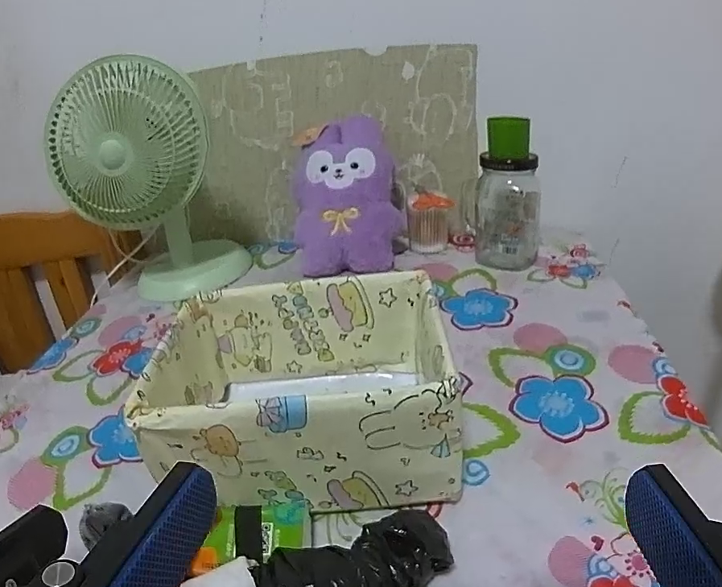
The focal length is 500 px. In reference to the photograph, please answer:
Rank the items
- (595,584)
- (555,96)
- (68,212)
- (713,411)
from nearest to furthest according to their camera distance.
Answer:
(595,584)
(555,96)
(68,212)
(713,411)

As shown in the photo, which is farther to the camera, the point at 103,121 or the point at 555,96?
the point at 555,96

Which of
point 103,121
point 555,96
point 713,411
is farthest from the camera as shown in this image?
point 713,411

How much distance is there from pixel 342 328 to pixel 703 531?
1.130 ft

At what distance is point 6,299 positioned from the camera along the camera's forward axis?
865 mm

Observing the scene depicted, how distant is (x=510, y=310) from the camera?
1.690ft

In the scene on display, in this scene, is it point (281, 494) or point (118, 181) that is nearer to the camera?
point (281, 494)

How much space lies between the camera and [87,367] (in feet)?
1.66

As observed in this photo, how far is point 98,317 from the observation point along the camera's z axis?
0.61 meters

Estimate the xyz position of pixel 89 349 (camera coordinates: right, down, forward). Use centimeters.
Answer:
(-33.6, 6.2, 54.4)

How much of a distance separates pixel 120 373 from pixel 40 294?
1.865ft

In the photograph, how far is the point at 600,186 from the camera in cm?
68.0

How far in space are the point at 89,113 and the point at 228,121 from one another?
0.832 feet

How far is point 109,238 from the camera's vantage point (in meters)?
0.77

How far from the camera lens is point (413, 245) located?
2.247ft

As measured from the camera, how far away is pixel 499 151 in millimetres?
556

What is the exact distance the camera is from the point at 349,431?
263mm

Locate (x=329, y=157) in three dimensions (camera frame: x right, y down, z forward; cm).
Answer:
(-4.4, -18.0, 64.2)

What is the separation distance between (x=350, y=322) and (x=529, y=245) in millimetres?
303

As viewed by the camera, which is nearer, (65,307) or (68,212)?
(68,212)

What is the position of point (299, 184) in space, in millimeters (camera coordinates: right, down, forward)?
(-83, -145, 652)

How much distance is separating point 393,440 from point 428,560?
7.0cm

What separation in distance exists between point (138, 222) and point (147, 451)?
1.259 feet
